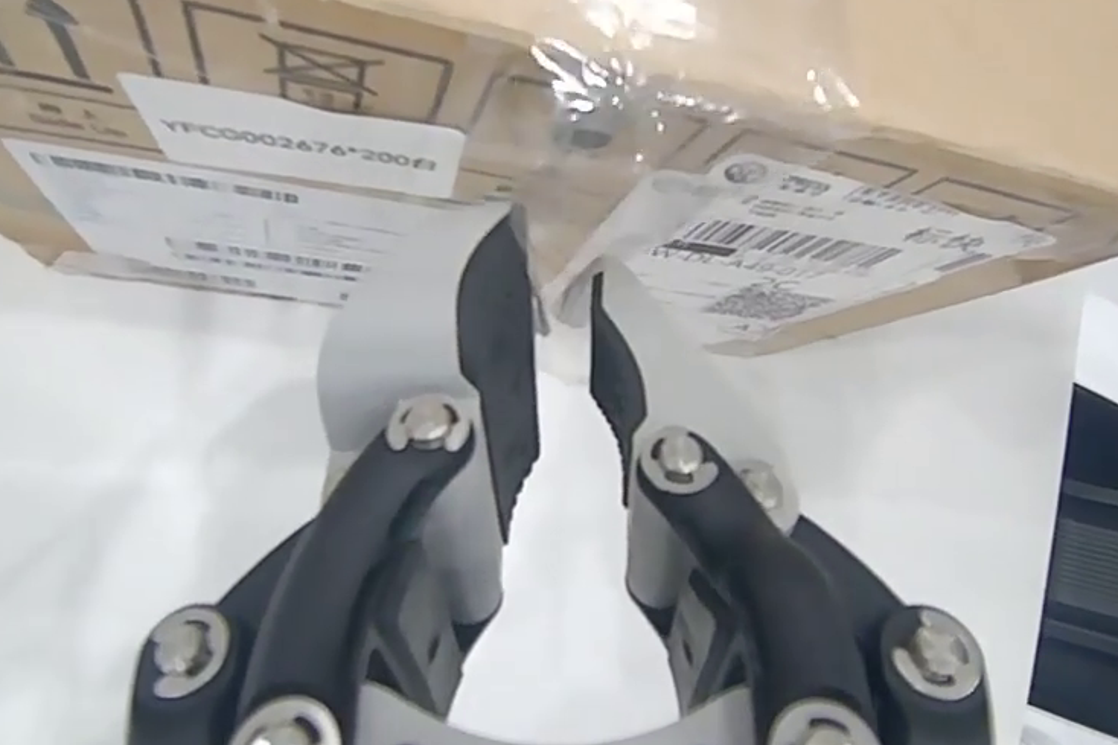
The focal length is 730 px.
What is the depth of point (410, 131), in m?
0.113
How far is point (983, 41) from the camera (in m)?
0.115
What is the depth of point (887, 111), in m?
0.106
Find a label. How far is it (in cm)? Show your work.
Pixel: (197, 122)
Edges: (140, 114), (457, 168)
Size in pixels = sqrt((457 - 140)^2 + (168 - 114)^2) = 322 px
True size: about 5.1 cm
Depth = focal length * true size / size in pixels = 730 * 5.1 / 322 = 11.6 cm
